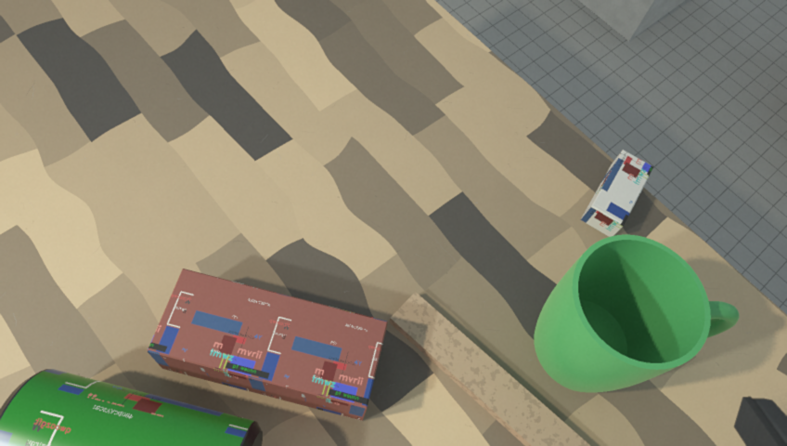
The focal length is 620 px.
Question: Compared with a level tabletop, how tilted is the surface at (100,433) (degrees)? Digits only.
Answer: 11

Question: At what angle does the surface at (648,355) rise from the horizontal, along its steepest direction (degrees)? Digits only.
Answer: 84

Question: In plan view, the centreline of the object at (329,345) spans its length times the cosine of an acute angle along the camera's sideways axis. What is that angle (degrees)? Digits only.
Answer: 13

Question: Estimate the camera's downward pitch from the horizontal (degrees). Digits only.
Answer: 62

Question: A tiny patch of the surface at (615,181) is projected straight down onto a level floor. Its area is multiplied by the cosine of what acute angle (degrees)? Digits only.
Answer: 0

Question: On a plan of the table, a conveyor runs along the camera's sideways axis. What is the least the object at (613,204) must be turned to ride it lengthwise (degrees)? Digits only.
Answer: 57

